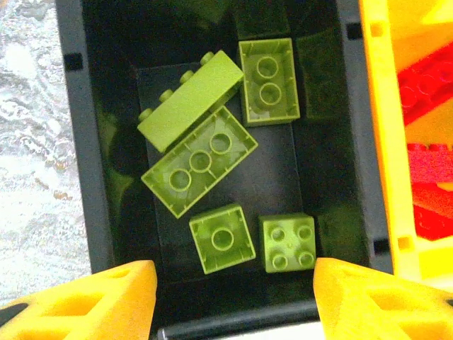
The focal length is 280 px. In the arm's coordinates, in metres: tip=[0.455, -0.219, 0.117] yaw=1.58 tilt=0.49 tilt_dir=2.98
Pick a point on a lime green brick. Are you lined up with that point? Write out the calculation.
Lime green brick: pixel (221, 234)
Spot straight below the gripper: (223, 234)
Gap right in the picture ≈ -0.001 m
Gap up in the picture ≈ 0.000 m
Picture right, in the arm's axes = (cos(yaw), sin(yaw)) = (cos(1.58), sin(1.58)) = (-0.009, 1.000)
Picture up, in the arm's axes = (-sin(yaw), cos(yaw)) = (-1.000, -0.009)
Move = gap right × picture right + gap up × picture up = -0.001 × (-0.009, 1.000) + 0.000 × (-1.000, -0.009) = (0.000, -0.001) m
Target = tip + move = (0.455, -0.219) + (0.000, -0.001) = (0.455, -0.220) m
Length of the move = √(0.000² + (-0.001)²) = 0.001 m
Lined up (within 0.02 m)? 0.001 < 0.02, so yes
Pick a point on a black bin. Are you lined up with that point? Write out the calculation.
Black bin: pixel (128, 49)
Spot straight below the gripper: (223, 234)
Gap right in the picture ≈ -0.052 m
Gap up in the picture ≈ 0.103 m
Picture right, in the arm's axes = (cos(yaw), sin(yaw)) = (cos(1.58), sin(1.58)) = (-0.009, 1.000)
Picture up, in the arm's axes = (-sin(yaw), cos(yaw)) = (-1.000, -0.009)
Move = gap right × picture right + gap up × picture up = -0.052 × (-0.009, 1.000) + 0.103 × (-1.000, -0.009) = (-0.103, -0.053) m
Target = tip + move = (0.455, -0.219) + (-0.103, -0.053) = (0.352, -0.272) m
Length of the move = √((-0.103)² + (-0.053)²) = 0.116 m
Lined up (within 0.02 m)? 0.116 ≥ 0.02, so no
